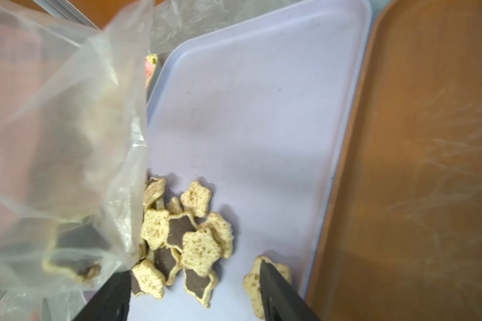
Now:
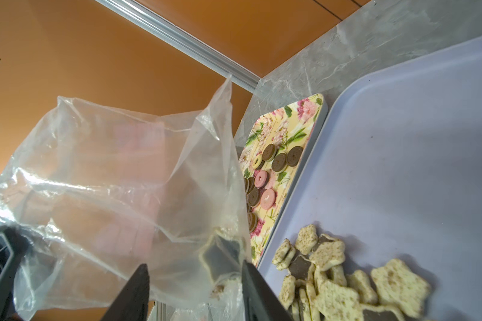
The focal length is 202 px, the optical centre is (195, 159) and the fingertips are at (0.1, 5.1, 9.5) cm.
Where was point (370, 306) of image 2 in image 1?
[174, 215]
